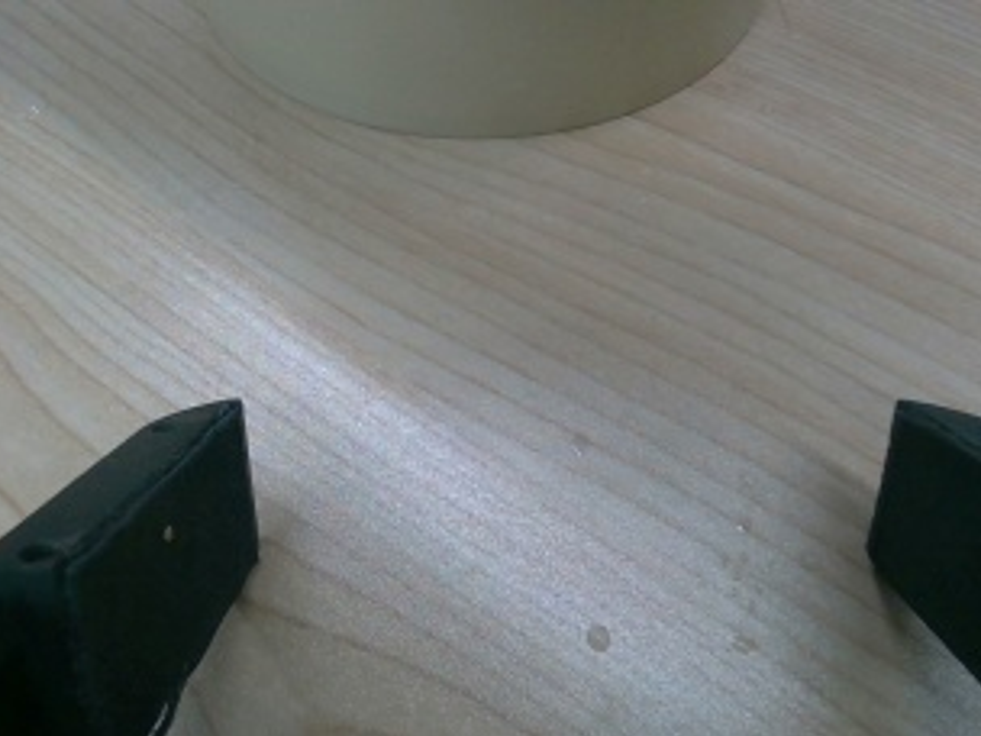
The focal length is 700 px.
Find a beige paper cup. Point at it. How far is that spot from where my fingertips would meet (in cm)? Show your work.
Where the fingertips would meet: at (557, 428), depth ~ 11.2 cm
Beige paper cup: at (453, 69), depth ~ 12.3 cm
Ahead = object depth - fingertip depth = 12.3 - 11.2 = 1.1 cm
Right of the fingertips ~ -1.7 cm
Down from the fingertips ~ -6.3 cm
Distance = sqrt(ahead**2 + right**2 + down**2) = sqrt(1.1**2 + (-1.7)**2 + (-6.3)**2) = 6.6 cm
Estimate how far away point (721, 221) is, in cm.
12.7
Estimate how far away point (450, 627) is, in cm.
9.4
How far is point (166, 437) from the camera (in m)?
0.075
